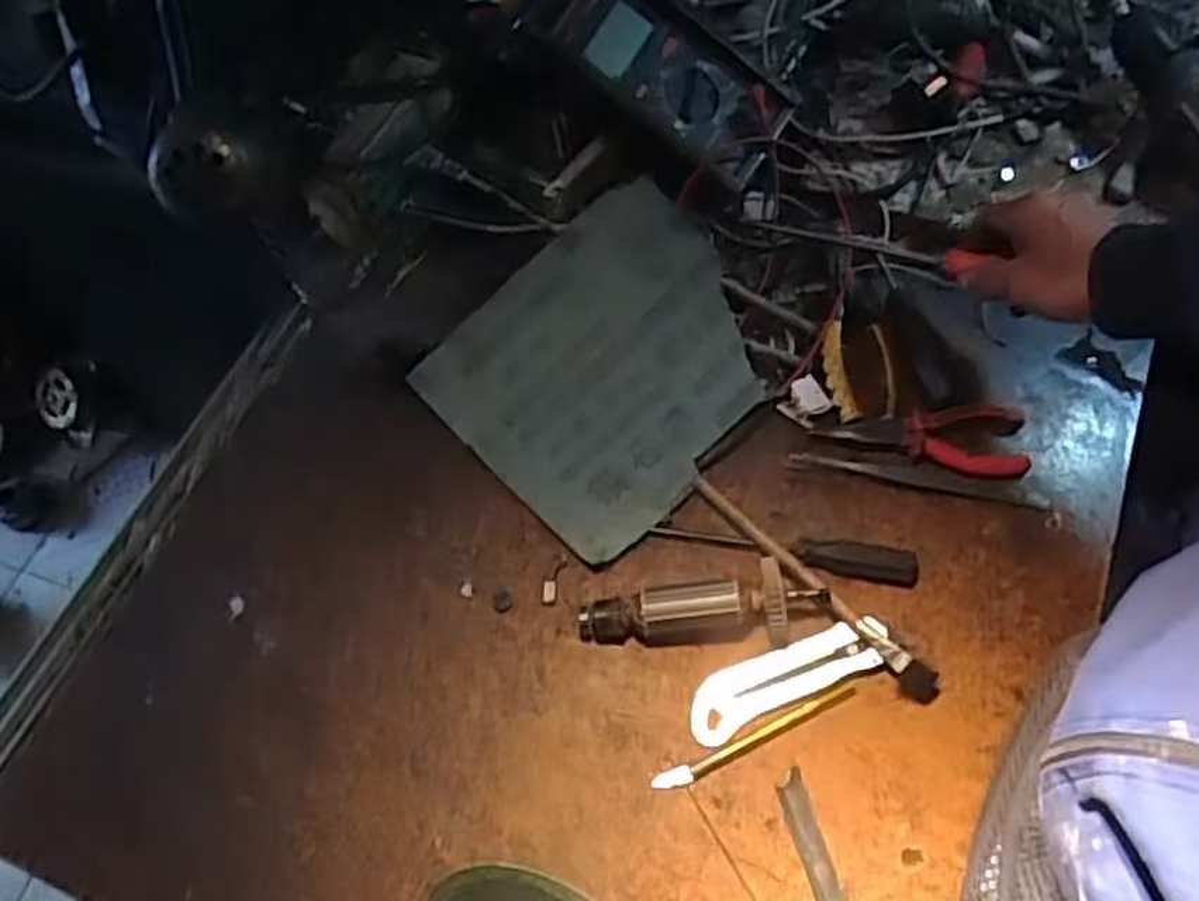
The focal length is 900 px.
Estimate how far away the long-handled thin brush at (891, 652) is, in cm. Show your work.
Edge pixels: (693, 485), (936, 697)
Real span parallel to the image plane ≈ 20.4 cm
Span in the image = √((936 - 693)² + (697 - 485)²) = 322 px
Depth = focal length · real span / span in the image = 900 · 20.4 / 322 = 57.0 cm
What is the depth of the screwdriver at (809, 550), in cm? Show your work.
Edge pixels: (656, 526), (920, 572)
Real span parallel to the image plane ≈ 17.3 cm
Span in the image = √((920 - 656)² + (572 - 526)²) = 268 px
Depth = focal length · real span / span in the image = 900 · 17.3 / 268 = 58.1 cm
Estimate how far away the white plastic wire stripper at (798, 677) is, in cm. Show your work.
Edge pixels: (690, 732), (866, 643)
Real span parallel to the image plane ≈ 11.9 cm
Span in the image = √((866 - 690)² + (732 - 643)²) = 197 px
Depth = focal length · real span / span in the image = 900 · 11.9 / 197 = 54.4 cm
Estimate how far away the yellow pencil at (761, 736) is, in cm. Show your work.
Edge pixels: (652, 789), (854, 689)
Real span parallel to the image plane ≈ 13.3 cm
Span in the image = √((854 - 652)² + (789 - 689)²) = 225 px
Depth = focal length · real span / span in the image = 900 · 13.3 / 225 = 53.2 cm
